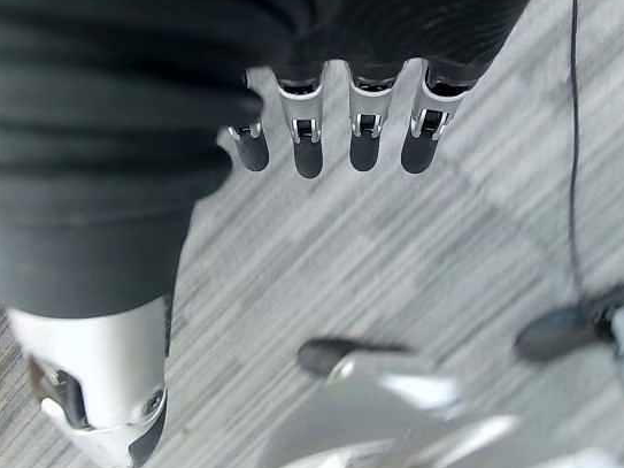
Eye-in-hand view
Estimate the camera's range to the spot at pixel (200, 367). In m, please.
0.626 meters
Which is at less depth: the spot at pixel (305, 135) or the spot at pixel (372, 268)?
the spot at pixel (305, 135)
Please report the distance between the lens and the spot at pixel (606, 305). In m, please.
0.525 meters
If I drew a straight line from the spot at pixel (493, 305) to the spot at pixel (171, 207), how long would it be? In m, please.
0.585 meters
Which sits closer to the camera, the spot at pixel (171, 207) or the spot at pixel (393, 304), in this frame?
the spot at pixel (171, 207)
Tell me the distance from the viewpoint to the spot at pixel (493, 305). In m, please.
0.552 meters
